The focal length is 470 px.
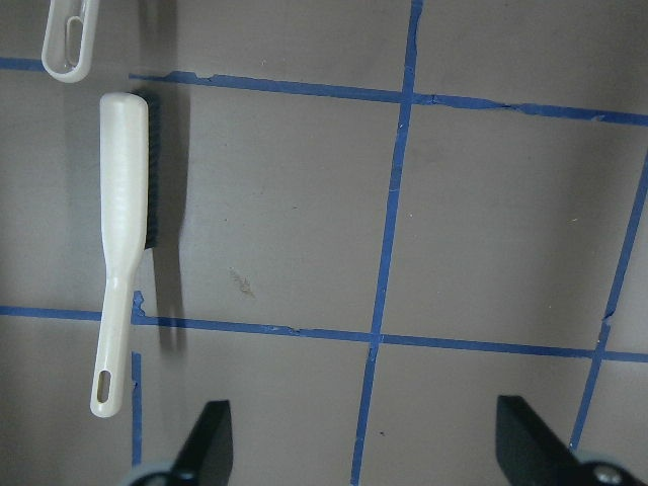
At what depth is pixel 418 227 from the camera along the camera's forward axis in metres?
0.46

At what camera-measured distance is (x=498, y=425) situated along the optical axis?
0.14 meters

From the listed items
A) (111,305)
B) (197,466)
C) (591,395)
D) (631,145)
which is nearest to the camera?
(197,466)

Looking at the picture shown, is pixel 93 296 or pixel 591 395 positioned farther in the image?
pixel 591 395

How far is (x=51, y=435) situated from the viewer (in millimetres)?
518

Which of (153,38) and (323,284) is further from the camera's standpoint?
(323,284)

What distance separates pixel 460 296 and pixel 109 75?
0.39m

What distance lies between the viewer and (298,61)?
418 mm

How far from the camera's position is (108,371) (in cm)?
40.7

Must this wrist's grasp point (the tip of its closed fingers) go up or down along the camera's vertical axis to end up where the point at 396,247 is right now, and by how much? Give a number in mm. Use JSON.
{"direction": "up", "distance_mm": 53}

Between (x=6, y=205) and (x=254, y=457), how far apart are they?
36.6cm

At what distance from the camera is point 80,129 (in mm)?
432

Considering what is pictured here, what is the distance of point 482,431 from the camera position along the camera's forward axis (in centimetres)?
52.2

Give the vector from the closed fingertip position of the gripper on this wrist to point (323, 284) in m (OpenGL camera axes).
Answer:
(-0.014, 0.017, -0.314)

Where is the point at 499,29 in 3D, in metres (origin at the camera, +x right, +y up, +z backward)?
(0.152, 0.187, -0.412)

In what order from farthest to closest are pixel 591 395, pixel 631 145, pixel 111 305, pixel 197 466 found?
pixel 591 395, pixel 631 145, pixel 111 305, pixel 197 466

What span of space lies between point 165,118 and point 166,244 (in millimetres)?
120

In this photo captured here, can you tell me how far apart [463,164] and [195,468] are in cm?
39.0

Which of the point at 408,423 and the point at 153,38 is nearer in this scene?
the point at 153,38

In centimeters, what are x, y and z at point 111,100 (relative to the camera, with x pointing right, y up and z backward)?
(-17.1, 11.4, -37.6)

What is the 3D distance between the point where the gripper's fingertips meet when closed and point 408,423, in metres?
0.39

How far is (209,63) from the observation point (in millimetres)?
418

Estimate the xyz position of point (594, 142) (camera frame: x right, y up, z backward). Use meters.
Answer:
(0.251, 0.095, -0.439)

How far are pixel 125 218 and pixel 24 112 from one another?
0.15 metres

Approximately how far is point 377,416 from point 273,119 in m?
0.33

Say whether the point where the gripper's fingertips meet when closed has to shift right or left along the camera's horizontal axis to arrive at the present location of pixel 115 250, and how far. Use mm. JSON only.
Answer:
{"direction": "left", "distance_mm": 193}

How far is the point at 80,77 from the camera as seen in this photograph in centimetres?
34.7
